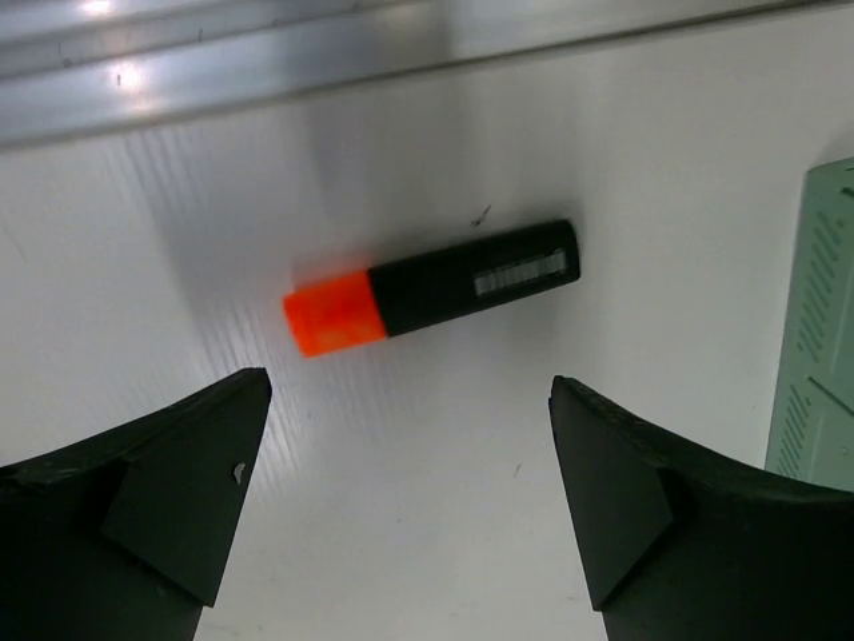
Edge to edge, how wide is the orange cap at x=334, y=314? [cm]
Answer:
3.2
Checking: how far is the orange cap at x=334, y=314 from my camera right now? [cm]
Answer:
18.3
